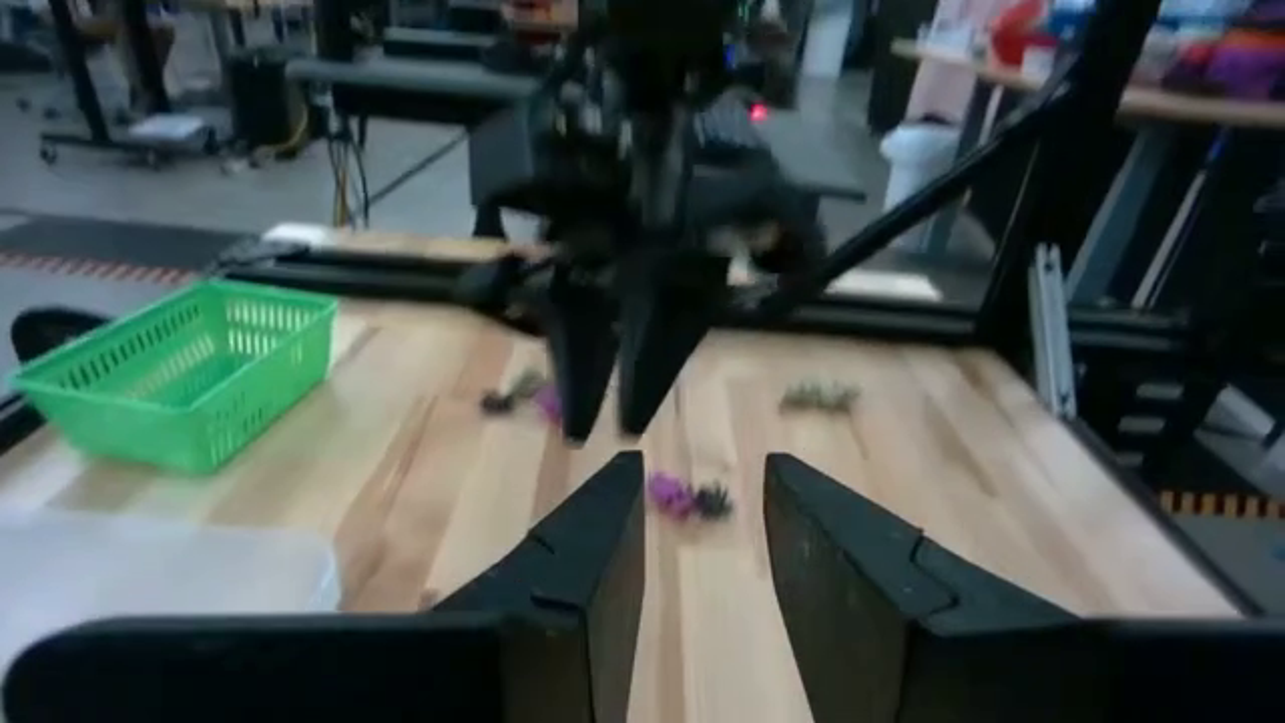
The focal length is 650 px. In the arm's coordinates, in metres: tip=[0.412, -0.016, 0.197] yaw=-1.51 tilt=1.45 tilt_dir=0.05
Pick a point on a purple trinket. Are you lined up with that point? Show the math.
Purple trinket: at (673, 493)
Spot straight below the gripper: below the picture
Offset right in the picture ≈ 0.021 m
Offset up in the picture ≈ 0.230 m
Picture right, in the arm's axes = (cos(yaw), sin(yaw)) = (cos(-1.51), sin(-1.51)) = (0.061, -0.998)
Picture up, in the arm's axes = (-sin(yaw), cos(yaw)) = (0.998, 0.061)
Move = offset right * picture right + offset up * picture up = 0.021 * (0.061, -0.998) + 0.230 * (0.998, 0.061) = (0.231, -0.007) m
Goal = tip + move = (0.412, -0.016) + (0.231, -0.007) = (0.643, -0.023) m
Distance to move = sqrt(0.231^2 + (-0.007)^2) = 0.231 m
Lined up (within 0.02 m)? 0.231 >= 0.02, so no
